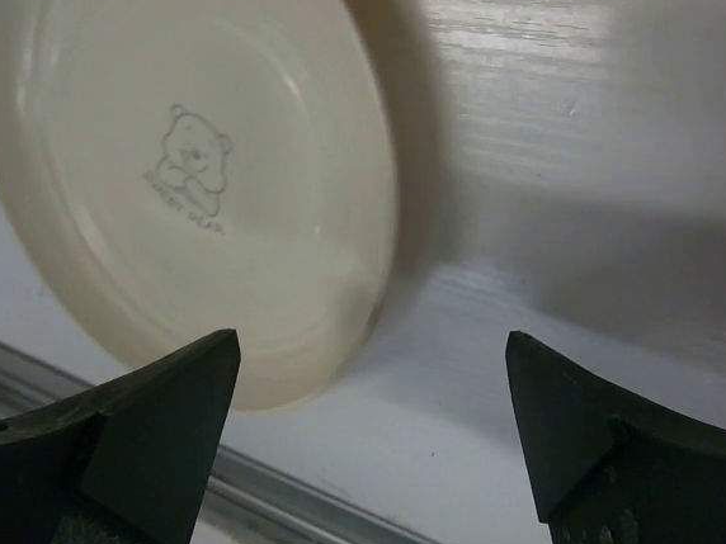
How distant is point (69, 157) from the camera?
23.8cm

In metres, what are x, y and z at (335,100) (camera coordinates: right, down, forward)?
(-0.009, -0.056, 0.163)

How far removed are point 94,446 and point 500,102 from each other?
0.126m

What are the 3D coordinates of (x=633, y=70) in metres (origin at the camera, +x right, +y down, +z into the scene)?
(0.068, -0.051, 0.121)

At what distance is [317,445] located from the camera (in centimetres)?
22.9

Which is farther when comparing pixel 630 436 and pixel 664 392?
pixel 664 392

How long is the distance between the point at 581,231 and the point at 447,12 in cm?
7.2

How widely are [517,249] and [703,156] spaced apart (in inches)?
2.13

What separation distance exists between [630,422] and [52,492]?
0.087m

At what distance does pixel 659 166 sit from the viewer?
12.5 centimetres

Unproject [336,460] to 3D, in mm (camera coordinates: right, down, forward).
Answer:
(-12, 87, 227)

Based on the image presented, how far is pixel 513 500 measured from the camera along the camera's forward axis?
187mm

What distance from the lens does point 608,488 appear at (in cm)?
7.8

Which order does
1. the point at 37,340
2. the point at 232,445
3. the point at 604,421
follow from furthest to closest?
the point at 37,340 → the point at 232,445 → the point at 604,421

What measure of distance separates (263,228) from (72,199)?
11.6cm

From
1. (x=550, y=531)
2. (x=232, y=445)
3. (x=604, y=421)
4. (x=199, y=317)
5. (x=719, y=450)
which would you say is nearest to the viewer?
(x=719, y=450)

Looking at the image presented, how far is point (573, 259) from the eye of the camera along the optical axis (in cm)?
14.4

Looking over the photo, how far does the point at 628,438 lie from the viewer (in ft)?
0.237

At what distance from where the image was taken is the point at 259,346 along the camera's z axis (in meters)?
0.223

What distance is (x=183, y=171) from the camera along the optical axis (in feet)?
0.678

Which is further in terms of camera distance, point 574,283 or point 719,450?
point 574,283

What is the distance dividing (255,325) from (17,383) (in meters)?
0.251

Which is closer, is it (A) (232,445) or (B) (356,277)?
(B) (356,277)
